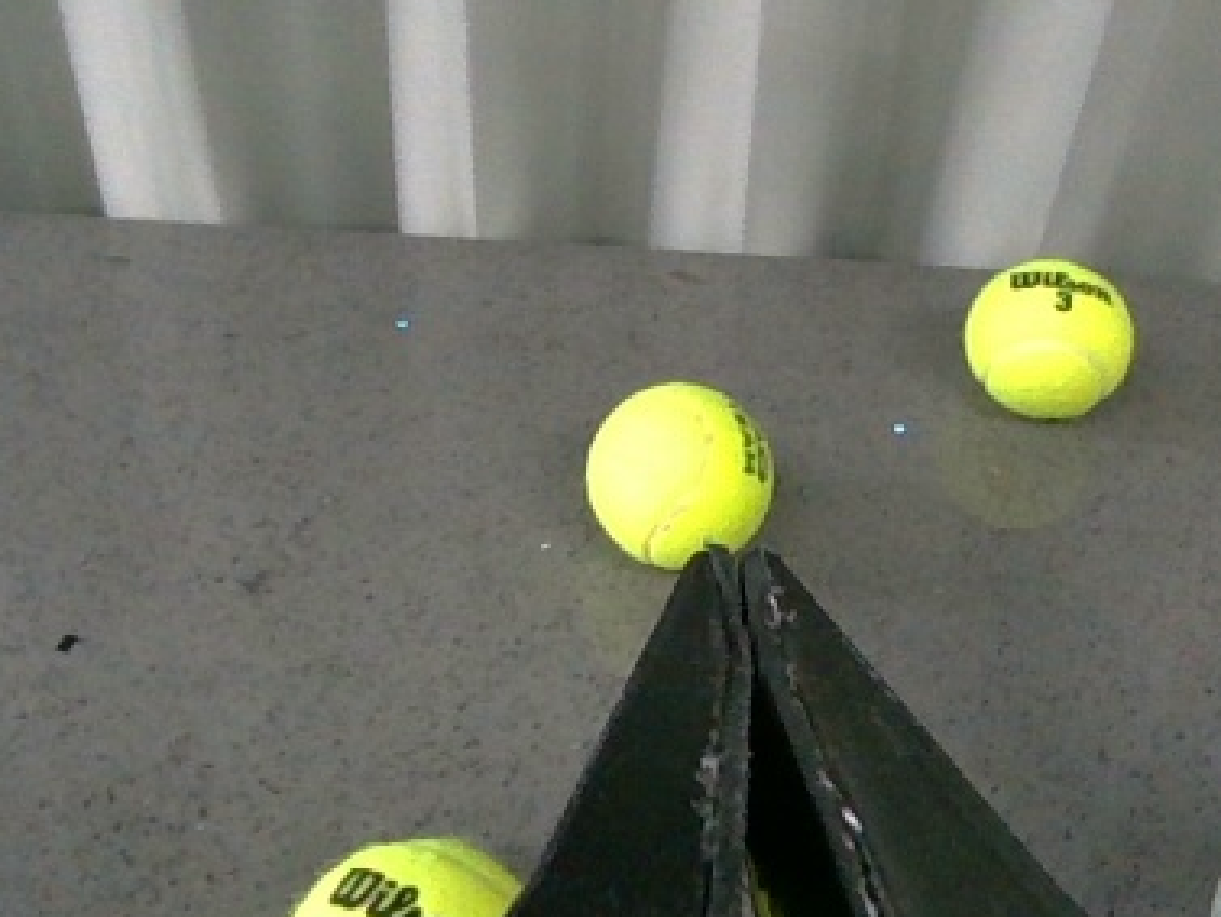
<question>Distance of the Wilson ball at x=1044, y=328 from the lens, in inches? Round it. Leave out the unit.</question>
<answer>21</answer>
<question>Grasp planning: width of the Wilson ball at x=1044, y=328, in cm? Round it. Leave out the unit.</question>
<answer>7</answer>
